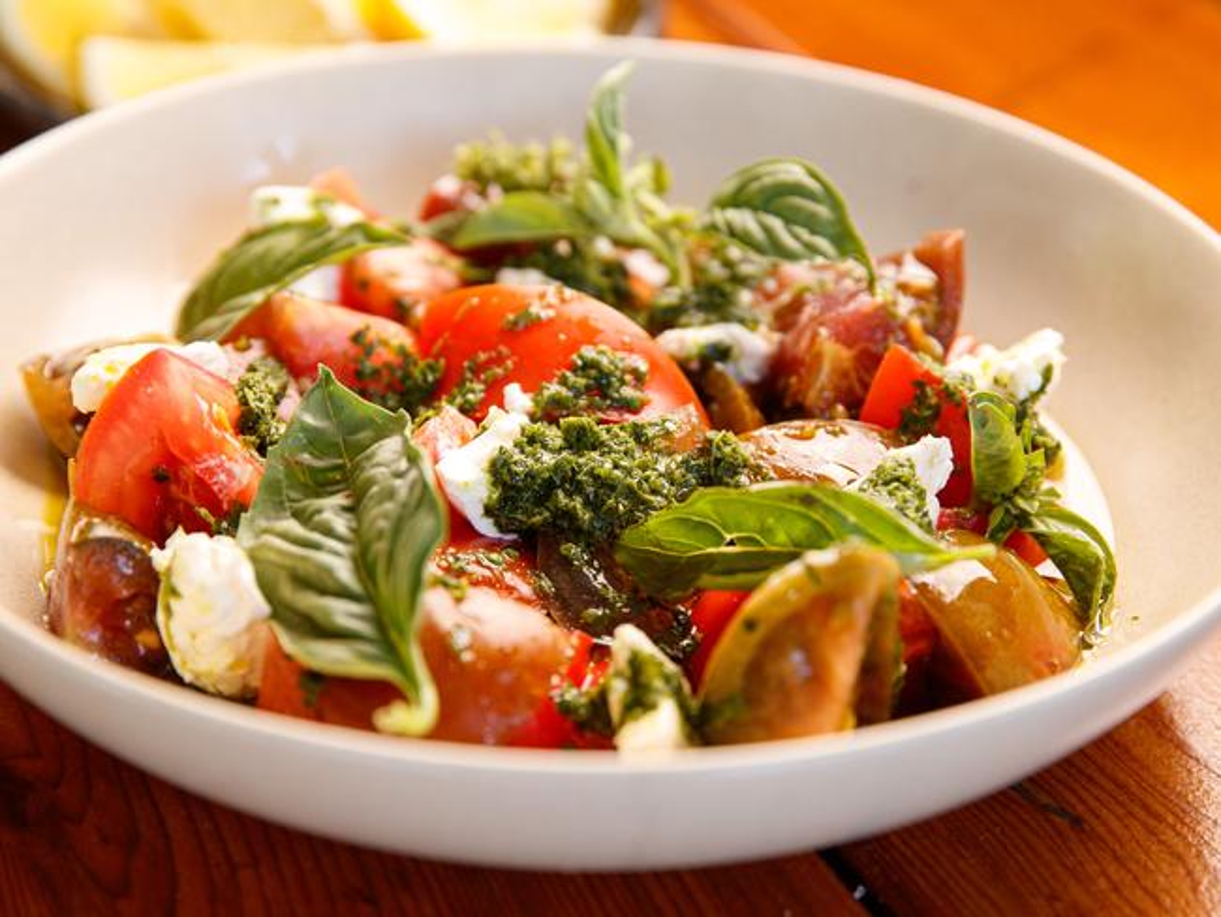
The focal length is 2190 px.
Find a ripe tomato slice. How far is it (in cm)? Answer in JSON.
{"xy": [543, 341], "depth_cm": 42.8}
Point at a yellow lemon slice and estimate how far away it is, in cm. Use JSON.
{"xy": [164, 64], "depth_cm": 59.4}
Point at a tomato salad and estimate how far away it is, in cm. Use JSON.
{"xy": [573, 465], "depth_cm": 38.2}
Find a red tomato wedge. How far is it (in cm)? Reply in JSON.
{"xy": [464, 669], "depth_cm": 34.8}
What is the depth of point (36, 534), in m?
0.413
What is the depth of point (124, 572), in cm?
37.3
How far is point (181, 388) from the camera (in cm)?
39.4
